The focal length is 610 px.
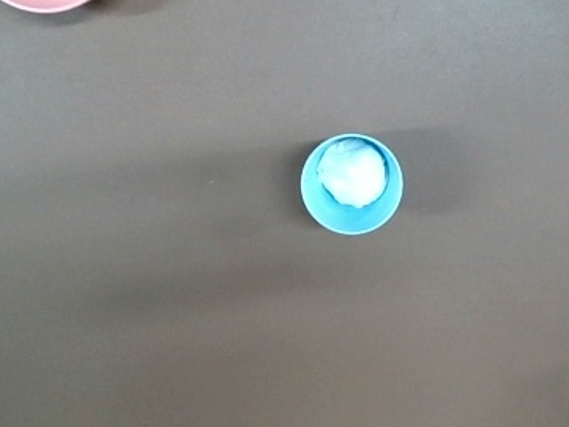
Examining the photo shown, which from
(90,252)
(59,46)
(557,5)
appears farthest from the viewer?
(90,252)

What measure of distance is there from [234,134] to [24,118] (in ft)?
0.614

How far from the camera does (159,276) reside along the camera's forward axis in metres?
0.580

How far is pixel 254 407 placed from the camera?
1.960 feet

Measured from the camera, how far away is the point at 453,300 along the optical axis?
54.7cm

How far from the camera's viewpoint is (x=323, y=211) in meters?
0.519

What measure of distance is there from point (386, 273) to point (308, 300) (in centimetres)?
7.7

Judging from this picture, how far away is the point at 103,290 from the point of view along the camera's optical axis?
0.591 meters

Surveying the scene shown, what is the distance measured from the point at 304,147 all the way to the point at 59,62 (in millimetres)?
223

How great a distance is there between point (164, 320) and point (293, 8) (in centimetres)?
30.7

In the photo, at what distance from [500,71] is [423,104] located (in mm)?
69

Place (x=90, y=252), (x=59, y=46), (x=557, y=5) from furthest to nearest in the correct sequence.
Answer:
(x=90, y=252) → (x=59, y=46) → (x=557, y=5)

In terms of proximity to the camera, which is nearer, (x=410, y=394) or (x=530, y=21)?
(x=530, y=21)

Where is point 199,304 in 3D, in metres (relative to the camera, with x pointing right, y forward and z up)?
(-0.079, 0.581, -0.086)

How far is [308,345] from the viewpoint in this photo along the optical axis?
57.6cm

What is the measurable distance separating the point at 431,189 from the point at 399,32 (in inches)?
5.33

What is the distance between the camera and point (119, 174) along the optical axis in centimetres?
56.3

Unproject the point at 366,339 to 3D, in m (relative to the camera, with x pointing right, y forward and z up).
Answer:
(0.078, 0.566, -0.119)

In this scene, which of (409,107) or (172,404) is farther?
(172,404)

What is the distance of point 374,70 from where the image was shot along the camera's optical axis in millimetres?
511

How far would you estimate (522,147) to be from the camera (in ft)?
1.666

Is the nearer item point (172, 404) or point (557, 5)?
point (557, 5)

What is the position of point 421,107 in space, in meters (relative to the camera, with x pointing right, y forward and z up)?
(0.117, 0.513, 0.090)
